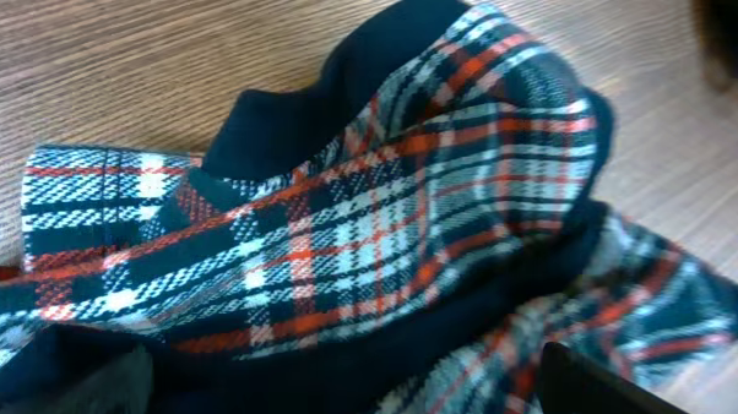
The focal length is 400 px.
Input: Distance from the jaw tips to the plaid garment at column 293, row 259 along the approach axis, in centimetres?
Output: Estimated 3.4 cm.
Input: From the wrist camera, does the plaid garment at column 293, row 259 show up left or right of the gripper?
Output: Left for the plaid garment at column 293, row 259.
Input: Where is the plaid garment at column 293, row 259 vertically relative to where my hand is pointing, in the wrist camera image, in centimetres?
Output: Shift 0.8 cm up to line up.
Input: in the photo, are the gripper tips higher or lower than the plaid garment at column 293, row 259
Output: The gripper tips are lower in the photo.
